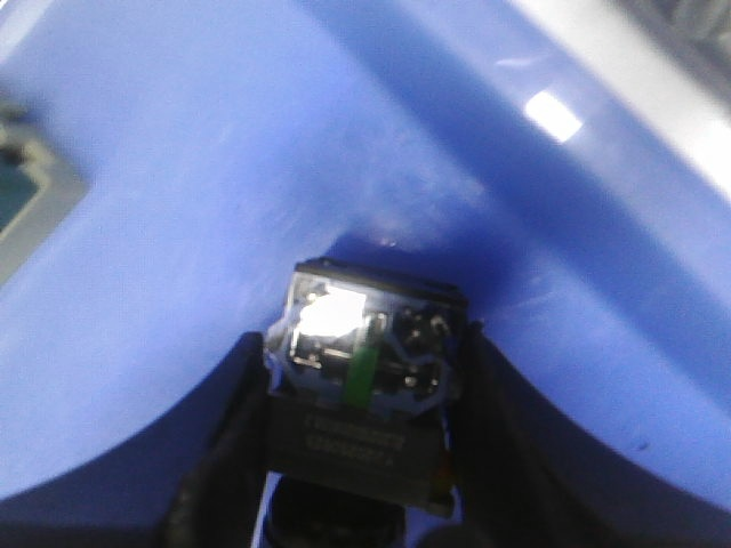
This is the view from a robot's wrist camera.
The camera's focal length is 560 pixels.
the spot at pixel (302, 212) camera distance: 5.1 inches
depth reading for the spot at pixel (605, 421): 4.8 inches
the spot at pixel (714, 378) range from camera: 4.4 inches
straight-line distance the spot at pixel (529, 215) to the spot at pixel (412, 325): 1.4 inches
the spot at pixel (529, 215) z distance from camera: 4.7 inches
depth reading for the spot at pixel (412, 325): 4.1 inches
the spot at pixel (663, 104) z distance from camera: 4.7 inches
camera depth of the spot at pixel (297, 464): 4.2 inches
